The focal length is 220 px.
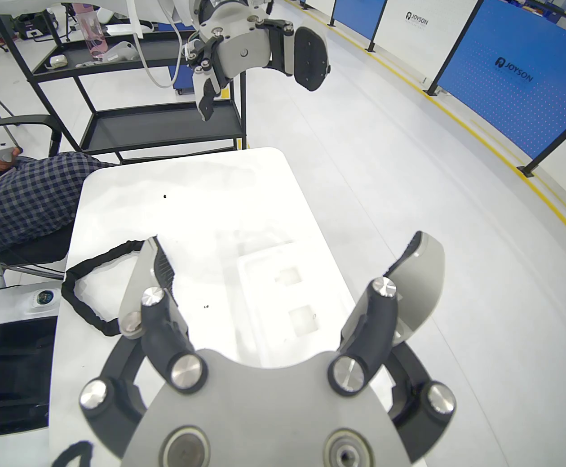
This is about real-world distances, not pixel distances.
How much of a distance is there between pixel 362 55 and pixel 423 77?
88.5 cm

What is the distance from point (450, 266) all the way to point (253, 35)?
1528 millimetres

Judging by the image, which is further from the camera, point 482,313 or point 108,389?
point 482,313

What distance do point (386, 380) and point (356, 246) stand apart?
907 millimetres

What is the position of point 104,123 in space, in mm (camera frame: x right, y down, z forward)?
(-888, -543, 975)

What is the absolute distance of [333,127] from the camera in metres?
1.830

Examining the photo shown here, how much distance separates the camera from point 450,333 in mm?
1063

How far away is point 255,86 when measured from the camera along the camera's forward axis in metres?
2.050

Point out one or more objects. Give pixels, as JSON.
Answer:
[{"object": "black fabric-covered chain lock", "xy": [98, 284]}, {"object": "black wire cart", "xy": [129, 122]}]

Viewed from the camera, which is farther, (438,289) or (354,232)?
(354,232)

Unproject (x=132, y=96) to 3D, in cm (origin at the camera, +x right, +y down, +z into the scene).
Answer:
(-130.6, -118.4, 170.4)

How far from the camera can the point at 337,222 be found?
4.364 ft

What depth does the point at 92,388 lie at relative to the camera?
0.061 meters

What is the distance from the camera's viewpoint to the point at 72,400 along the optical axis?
1.079 feet

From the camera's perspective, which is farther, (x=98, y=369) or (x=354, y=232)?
(x=354, y=232)

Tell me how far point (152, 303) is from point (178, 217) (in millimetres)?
508

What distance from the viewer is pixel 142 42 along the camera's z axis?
79.6cm

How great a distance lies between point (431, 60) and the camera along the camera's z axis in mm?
2243
